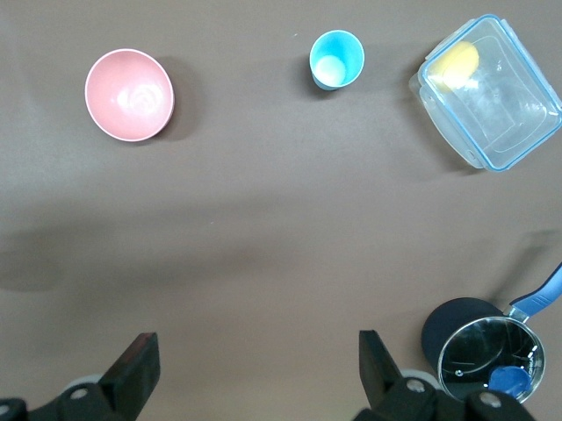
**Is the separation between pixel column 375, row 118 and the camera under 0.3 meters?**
no

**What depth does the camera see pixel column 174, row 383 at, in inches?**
around 25.4 inches

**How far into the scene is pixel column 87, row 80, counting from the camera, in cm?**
around 51.3 centimeters

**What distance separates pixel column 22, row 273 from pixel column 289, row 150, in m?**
around 0.533 meters

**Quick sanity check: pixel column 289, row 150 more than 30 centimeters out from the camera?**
yes

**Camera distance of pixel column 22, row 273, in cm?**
around 61.3 centimeters

